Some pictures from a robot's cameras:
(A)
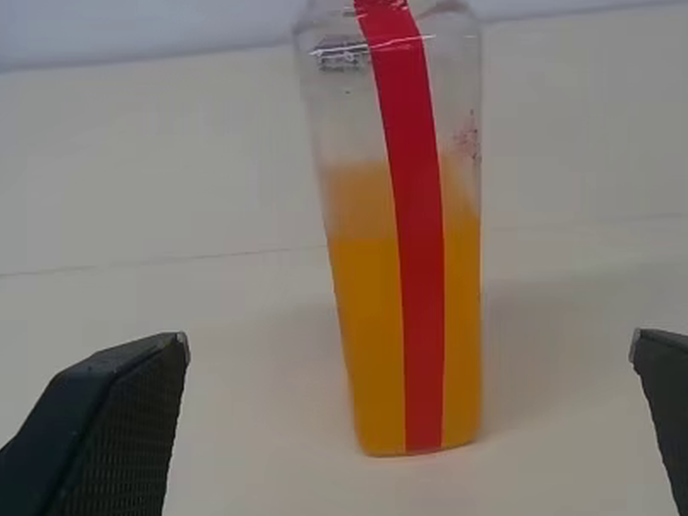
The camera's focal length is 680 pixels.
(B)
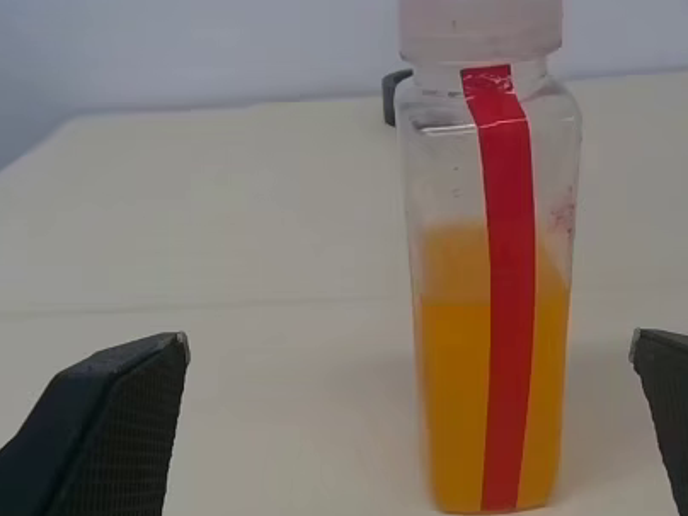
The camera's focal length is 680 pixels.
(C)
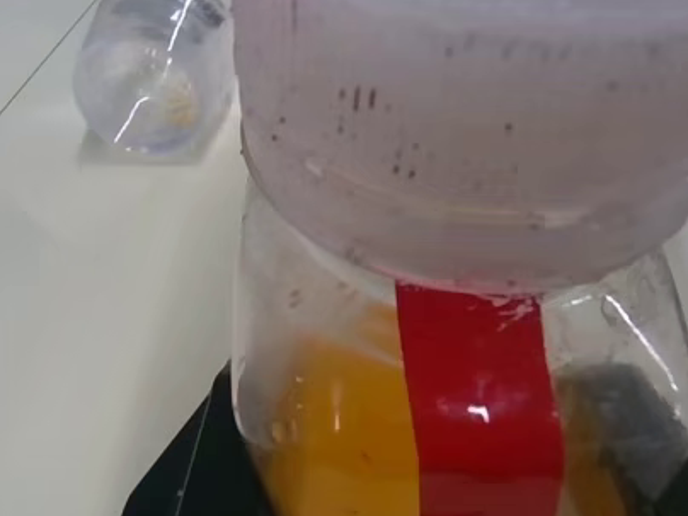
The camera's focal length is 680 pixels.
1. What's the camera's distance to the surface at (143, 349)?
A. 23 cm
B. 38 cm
A.
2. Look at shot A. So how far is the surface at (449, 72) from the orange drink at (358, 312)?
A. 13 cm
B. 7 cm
B.
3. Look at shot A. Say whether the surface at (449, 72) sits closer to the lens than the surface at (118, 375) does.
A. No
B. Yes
A.
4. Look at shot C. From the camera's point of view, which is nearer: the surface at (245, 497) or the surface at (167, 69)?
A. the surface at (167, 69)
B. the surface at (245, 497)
B.
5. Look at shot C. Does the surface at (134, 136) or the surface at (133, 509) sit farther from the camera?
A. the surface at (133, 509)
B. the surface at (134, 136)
B.
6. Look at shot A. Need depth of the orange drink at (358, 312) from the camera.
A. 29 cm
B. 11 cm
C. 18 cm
C.
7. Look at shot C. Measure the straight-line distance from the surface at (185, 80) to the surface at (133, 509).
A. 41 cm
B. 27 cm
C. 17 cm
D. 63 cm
B.
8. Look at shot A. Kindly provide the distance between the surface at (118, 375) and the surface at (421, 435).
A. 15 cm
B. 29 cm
A.
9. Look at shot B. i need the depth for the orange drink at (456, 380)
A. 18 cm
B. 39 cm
A.
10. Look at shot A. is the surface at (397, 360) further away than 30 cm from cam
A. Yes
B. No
B.
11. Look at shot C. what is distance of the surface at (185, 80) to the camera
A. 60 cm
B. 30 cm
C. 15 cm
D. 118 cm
B.
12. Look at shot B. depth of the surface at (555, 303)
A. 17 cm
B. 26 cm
A.
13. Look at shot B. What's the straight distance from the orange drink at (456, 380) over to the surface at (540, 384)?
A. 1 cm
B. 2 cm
B.
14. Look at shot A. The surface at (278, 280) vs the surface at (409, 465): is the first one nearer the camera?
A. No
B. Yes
A.
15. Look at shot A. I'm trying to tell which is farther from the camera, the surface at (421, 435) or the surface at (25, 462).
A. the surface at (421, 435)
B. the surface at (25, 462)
A.
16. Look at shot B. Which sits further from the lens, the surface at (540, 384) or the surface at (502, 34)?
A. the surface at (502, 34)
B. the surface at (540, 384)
B.
